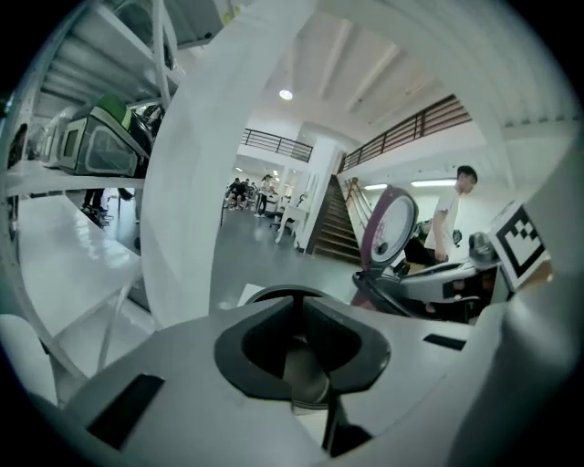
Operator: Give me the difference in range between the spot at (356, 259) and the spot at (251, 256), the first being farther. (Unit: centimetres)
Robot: roughly 91 cm
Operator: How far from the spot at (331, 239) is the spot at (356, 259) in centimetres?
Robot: roughly 71 cm
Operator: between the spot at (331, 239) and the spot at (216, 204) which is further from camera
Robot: the spot at (331, 239)
